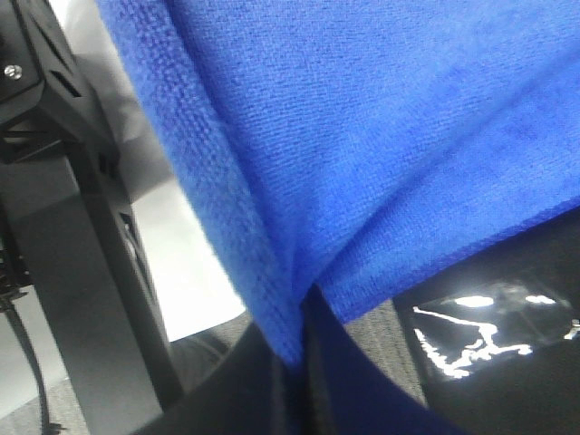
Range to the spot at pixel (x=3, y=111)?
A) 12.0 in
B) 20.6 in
A
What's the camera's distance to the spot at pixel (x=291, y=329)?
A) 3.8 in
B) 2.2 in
A
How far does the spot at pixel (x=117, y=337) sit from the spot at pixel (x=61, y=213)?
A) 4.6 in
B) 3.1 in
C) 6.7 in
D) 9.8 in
A
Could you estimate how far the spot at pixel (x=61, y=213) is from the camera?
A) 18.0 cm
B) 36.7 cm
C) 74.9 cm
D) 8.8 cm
B
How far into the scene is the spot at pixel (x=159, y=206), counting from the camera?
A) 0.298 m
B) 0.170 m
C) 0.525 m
C
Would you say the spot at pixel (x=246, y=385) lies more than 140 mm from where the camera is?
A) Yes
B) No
B
